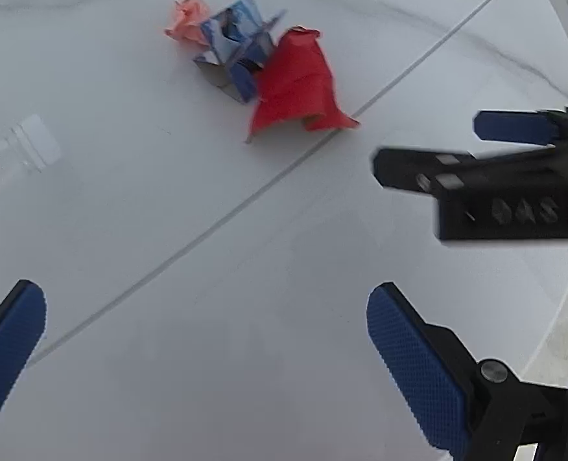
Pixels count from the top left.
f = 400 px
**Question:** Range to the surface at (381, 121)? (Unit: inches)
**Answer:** 11.2 in

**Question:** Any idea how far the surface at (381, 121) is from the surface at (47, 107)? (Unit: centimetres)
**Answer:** 24.2 cm

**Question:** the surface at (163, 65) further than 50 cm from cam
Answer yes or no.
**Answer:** No

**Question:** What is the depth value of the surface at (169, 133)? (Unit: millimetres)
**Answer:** 245 mm

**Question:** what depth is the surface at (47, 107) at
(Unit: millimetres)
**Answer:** 230 mm

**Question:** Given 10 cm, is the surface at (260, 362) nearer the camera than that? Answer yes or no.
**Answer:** No

